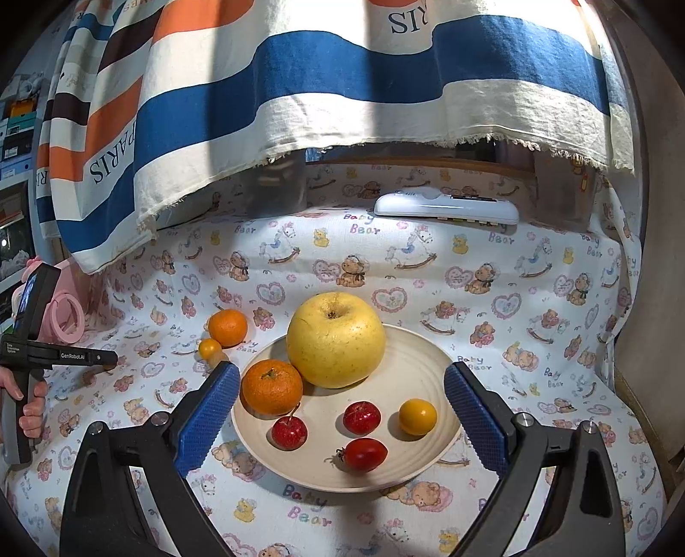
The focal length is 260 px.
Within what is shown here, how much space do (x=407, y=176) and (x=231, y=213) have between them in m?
0.260

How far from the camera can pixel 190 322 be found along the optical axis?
0.343 meters

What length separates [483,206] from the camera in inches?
8.03

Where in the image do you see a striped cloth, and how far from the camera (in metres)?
[299,86], 0.153 metres

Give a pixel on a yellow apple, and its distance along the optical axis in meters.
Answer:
(336,339), 0.196 meters

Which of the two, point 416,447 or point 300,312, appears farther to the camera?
point 300,312

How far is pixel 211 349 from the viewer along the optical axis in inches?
10.39

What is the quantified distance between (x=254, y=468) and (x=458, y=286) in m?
0.246

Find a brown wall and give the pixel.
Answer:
[650, 300]

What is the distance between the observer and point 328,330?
0.200 m

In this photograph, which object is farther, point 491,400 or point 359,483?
point 359,483

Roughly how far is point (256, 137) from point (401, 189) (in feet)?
0.662

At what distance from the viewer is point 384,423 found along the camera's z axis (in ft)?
0.620

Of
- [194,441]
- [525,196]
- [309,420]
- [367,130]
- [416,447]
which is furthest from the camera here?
[525,196]

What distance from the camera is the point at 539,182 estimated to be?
8.88 inches

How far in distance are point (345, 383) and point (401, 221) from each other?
0.153m

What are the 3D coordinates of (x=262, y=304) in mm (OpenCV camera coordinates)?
(-97, 19, 307)

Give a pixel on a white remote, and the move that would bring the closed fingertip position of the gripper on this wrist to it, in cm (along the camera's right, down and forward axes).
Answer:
(445, 210), offset (9.2, -10.8, 8.8)

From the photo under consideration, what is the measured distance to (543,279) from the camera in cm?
21.8

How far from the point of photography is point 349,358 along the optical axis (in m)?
0.197

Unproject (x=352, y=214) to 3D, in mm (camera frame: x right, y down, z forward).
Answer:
(10, -76, 259)

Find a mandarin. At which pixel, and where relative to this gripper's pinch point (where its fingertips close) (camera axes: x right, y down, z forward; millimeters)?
(272,388), offset (-55, 39, 57)
